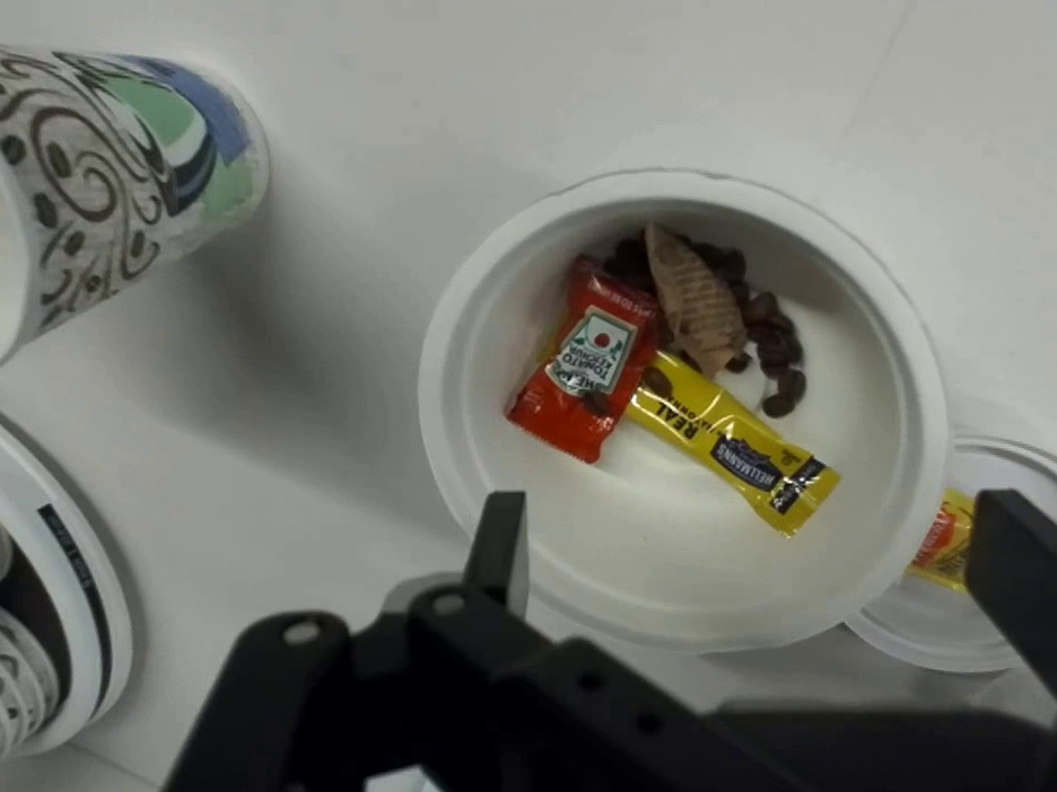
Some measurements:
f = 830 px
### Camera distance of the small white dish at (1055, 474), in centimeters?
25

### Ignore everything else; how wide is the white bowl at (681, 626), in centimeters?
14

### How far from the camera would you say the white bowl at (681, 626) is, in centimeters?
25

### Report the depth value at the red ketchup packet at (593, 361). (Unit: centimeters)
26

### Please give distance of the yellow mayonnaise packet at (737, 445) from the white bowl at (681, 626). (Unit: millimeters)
59

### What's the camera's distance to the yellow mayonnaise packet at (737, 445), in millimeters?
258

